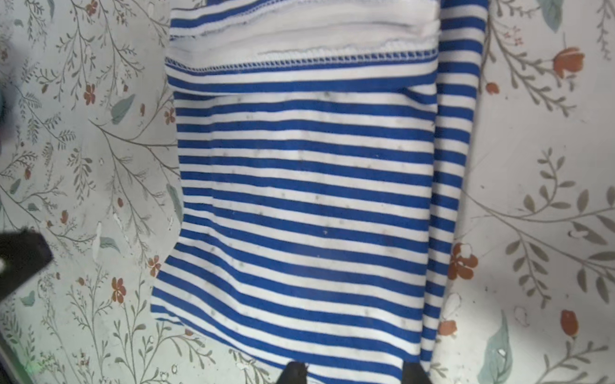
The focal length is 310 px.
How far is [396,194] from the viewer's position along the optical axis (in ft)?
0.44

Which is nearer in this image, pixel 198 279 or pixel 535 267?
pixel 535 267

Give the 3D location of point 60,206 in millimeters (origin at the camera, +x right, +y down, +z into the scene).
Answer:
(-221, 13, 324)

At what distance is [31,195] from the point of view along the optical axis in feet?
1.16

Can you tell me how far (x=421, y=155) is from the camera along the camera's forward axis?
0.430ft

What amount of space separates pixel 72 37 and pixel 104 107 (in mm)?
92

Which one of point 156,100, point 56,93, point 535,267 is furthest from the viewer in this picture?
point 56,93

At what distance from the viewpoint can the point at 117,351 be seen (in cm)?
26.5

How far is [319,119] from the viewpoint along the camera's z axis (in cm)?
15.2

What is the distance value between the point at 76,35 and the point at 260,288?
309mm

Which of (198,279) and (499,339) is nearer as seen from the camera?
(499,339)

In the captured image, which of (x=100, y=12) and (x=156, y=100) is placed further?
(x=100, y=12)

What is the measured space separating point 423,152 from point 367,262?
5.2 cm

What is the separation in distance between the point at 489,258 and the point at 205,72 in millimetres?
177

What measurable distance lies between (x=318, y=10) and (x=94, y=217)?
0.26 m

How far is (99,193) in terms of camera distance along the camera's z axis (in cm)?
29.3

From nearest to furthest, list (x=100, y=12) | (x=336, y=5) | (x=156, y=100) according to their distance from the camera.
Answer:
(x=336, y=5) < (x=156, y=100) < (x=100, y=12)

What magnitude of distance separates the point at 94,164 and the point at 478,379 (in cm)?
32.4

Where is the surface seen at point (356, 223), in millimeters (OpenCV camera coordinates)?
(24, 14, 143)

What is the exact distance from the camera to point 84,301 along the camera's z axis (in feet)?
0.96

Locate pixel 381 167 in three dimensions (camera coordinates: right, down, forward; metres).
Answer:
(0.034, -0.010, 0.138)

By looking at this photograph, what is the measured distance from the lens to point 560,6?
123 mm

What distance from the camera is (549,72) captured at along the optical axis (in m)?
0.12
